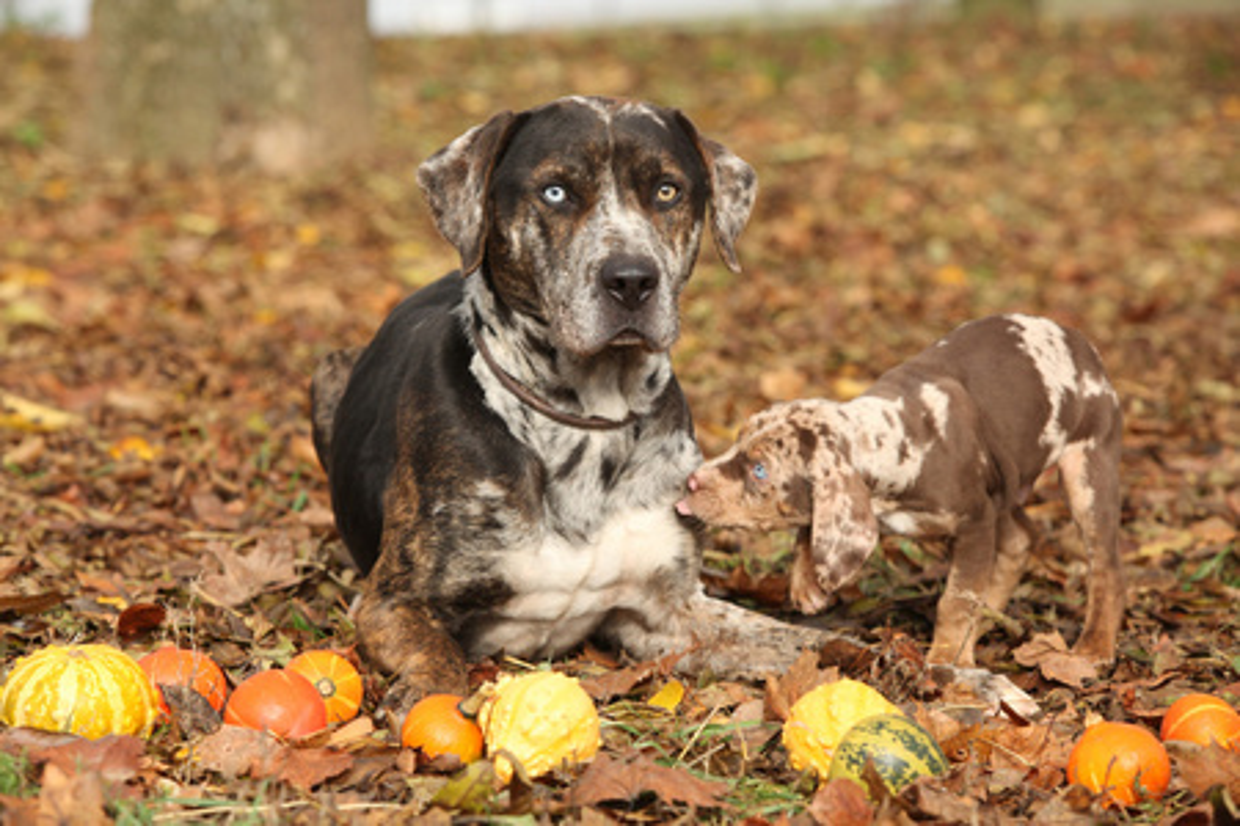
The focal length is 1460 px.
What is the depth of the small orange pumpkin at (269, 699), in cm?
377.9
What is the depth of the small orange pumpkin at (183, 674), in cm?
400.8
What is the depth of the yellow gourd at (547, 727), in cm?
355.5
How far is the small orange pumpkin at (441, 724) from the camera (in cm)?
368.9
